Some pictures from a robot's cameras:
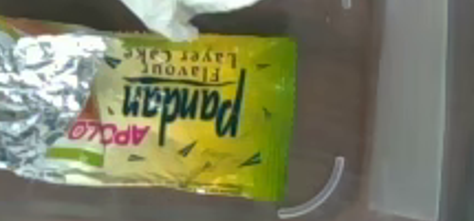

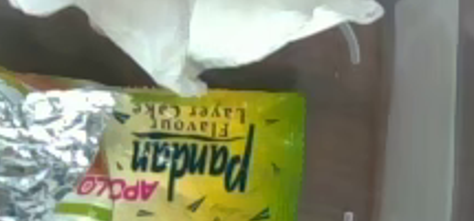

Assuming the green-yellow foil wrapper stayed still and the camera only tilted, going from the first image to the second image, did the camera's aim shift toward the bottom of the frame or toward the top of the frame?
toward the top of the frame

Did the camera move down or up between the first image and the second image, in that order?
up

